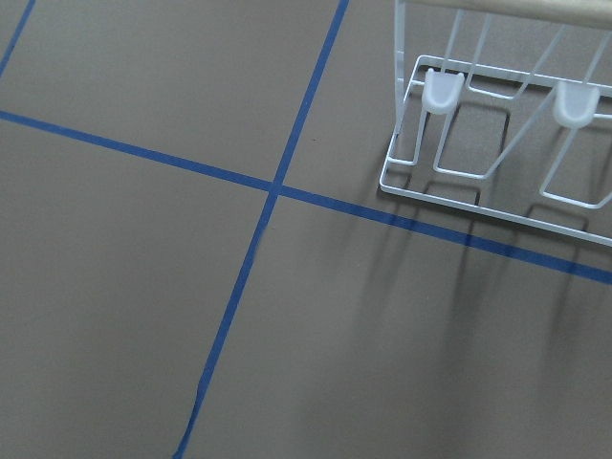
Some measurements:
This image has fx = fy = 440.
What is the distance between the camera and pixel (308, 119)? about 17.1 inches
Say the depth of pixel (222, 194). about 17.2 inches
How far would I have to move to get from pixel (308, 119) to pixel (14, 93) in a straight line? about 14.5 inches
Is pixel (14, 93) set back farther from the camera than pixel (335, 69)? yes
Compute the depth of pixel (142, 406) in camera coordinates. about 16.0 inches
